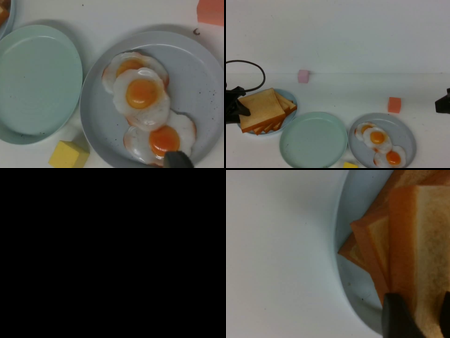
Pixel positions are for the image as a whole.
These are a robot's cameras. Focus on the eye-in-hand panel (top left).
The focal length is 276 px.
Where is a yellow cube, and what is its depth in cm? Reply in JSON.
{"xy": [68, 157], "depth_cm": 35.6}
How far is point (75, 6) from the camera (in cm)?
43.6
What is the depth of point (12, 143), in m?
0.409
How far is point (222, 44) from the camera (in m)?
0.346
